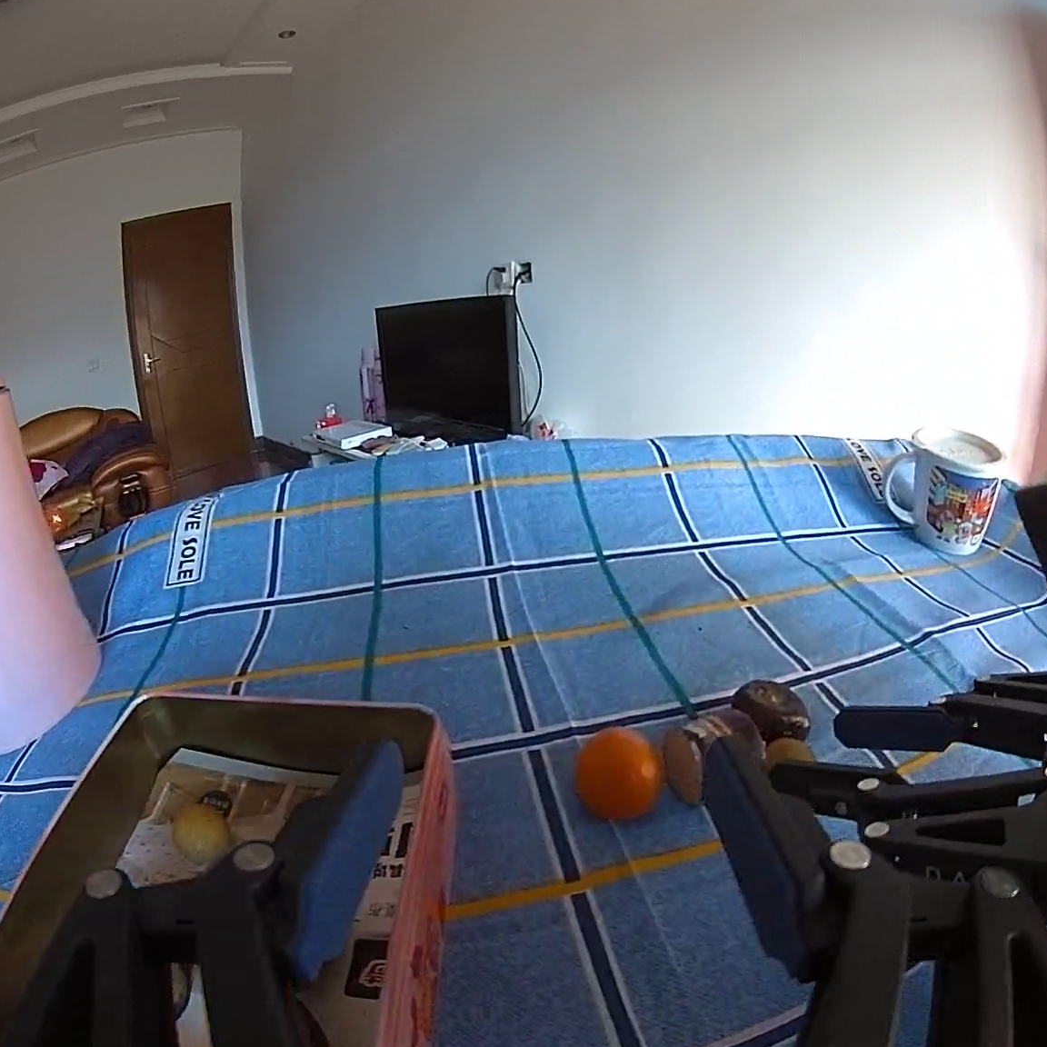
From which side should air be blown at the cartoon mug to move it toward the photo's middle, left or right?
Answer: right
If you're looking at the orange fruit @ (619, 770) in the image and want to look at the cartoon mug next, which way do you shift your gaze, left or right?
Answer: right
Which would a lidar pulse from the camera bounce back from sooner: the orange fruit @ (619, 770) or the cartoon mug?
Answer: the orange fruit
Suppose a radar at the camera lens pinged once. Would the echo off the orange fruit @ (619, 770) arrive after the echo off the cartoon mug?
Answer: no
